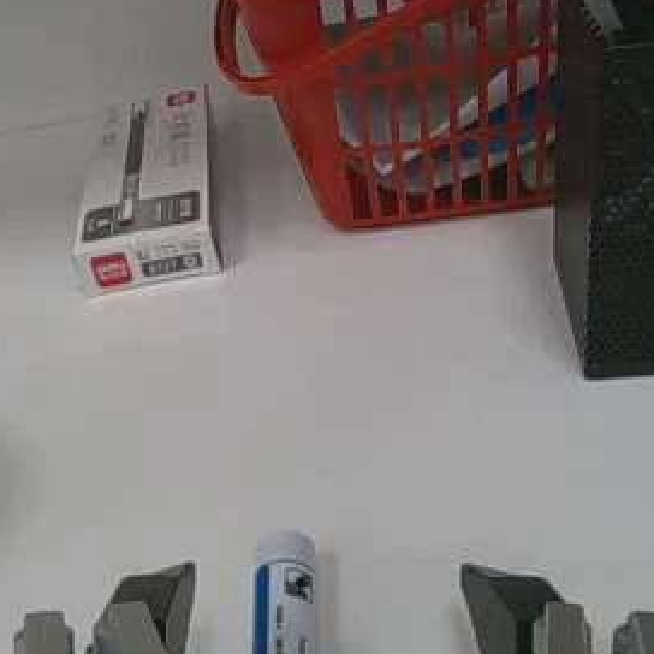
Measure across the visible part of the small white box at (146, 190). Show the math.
Physical span ≈ 5.8 cm
Edge pixels: (85, 195), (212, 185)
Apparent span = sqrt((212 - 85)^2 + (195 - 185)^2) = 127 px
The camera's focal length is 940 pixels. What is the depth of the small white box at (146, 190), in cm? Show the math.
Depth = focal length * physical span / apparent span = 940 * 5.8 / 127 = 42.9 cm
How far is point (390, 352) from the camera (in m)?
0.33
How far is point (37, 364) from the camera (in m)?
0.36
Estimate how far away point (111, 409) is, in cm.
33.2
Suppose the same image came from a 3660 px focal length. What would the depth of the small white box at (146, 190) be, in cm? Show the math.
Depth = focal length * physical span / apparent span = 3660 * 5.8 / 127 = 167.1 cm
